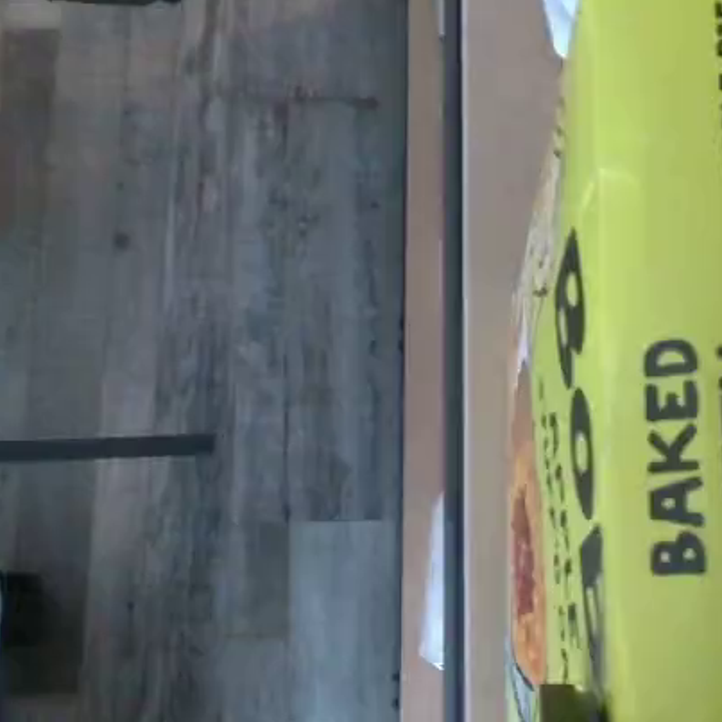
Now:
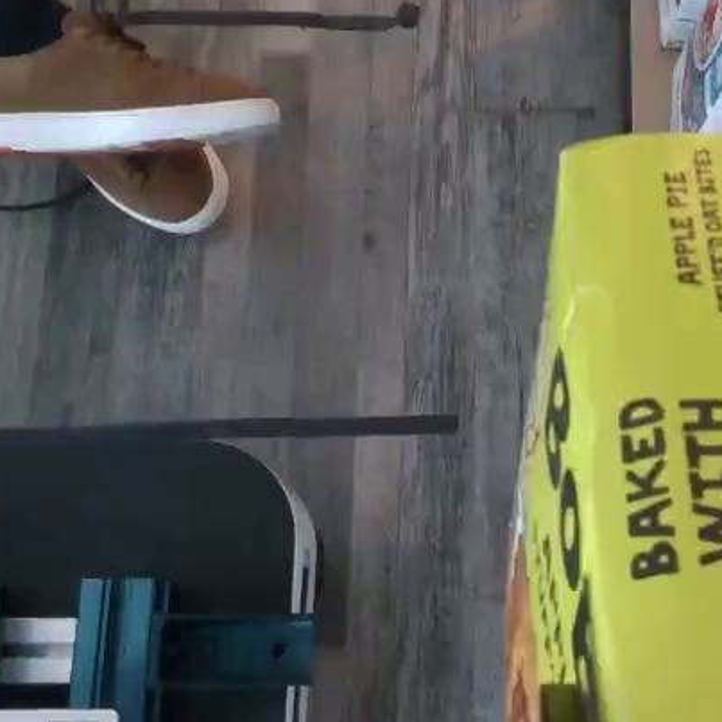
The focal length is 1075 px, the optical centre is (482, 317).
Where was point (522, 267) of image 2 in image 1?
[292, 270]
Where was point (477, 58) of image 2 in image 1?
[248, 39]
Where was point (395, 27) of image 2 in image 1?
[156, 2]
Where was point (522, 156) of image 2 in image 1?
[295, 149]
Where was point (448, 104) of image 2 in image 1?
[215, 89]
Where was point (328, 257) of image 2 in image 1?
[73, 258]
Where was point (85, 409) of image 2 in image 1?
out of view
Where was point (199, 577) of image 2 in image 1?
out of view
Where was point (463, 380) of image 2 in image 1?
[222, 395]
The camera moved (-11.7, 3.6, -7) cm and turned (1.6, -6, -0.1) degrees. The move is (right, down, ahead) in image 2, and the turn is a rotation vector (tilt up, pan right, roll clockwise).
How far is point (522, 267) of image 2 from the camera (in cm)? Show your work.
Match in image 1: (292, 270)
Lens distortion: small
Corrected for the turn = (292, 270) rotated by (-1.6, 6, 0.1) degrees = (407, 300)
Disparity in x = 407 - 522 = -115 px
Pixels from centre = 407 - 482 = -75 px
Depth = (focal length * move right - pixels from centre * move ahead) / disparity = (1075 * (-11.7) - (-75) * (-7)) / (-115) = (-12577.5 - 525) / (-115) = -13102.5 / (-115) = 113.9 cm
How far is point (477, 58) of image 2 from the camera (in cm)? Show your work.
Match in image 1: (248, 39)
Lens distortion: small
Corrected for the turn = (248, 39) rotated by (-1.6, 6, 0.1) degrees = (365, 75)
Disparity in x = 365 - 477 = -112 px
Pixels from centre = 365 - 482 = -117 px
Depth = (focal length * move right - pixels from centre * move ahead) / disparity = (1075 * (-11.7) - (-117) * (-7)) / (-112) = (-12577.5 - 819) / (-112) = -13396.5 / (-112) = 119.6 cm
